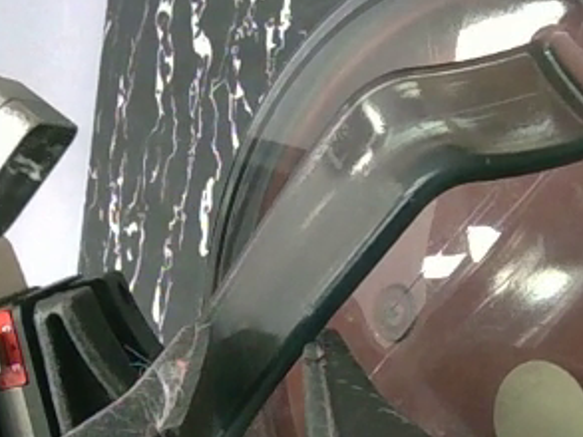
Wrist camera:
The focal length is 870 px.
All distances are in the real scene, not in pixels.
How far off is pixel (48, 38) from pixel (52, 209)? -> 15.7 cm
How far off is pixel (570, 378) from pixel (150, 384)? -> 7.7 cm
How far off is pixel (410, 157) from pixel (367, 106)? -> 1.2 cm
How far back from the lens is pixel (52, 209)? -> 76.4 cm
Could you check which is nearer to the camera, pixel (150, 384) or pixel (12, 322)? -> pixel (150, 384)
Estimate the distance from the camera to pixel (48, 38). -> 78.8 cm
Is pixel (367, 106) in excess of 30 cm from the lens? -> nope
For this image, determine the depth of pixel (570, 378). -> 15.0 cm
